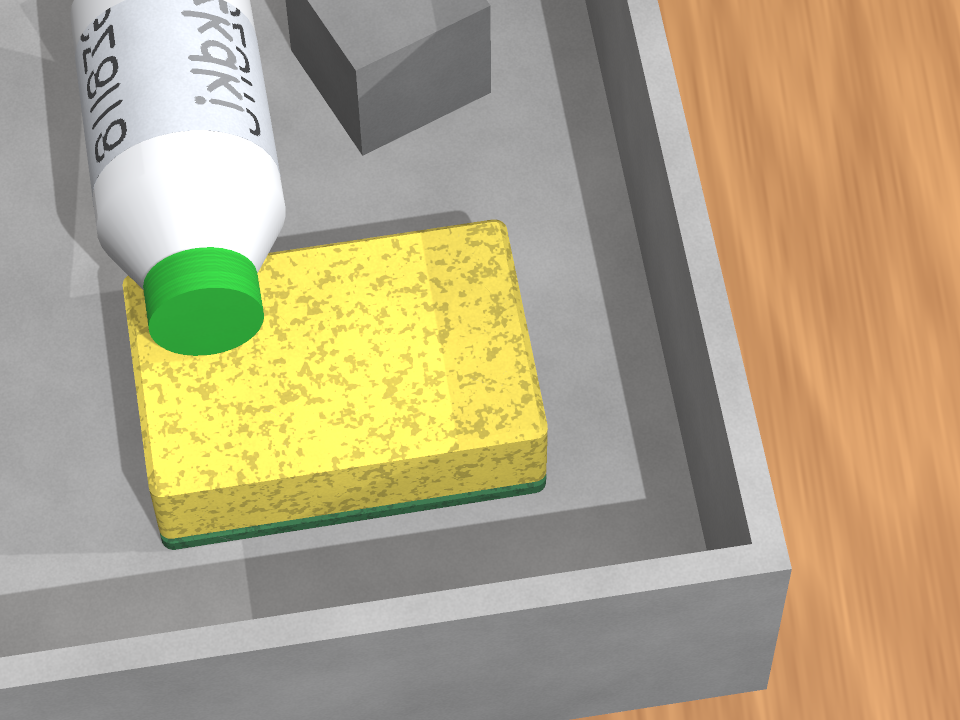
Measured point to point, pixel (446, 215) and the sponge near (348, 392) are 87 millimetres apart.
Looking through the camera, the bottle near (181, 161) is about 741 millimetres away.
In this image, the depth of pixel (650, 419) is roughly 788 millimetres.
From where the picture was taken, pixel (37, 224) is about 820 millimetres away.
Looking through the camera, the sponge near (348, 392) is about 753 millimetres away.
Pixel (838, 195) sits 827 millimetres from the camera.
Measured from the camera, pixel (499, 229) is 777 millimetres away.
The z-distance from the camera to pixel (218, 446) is 746 millimetres.
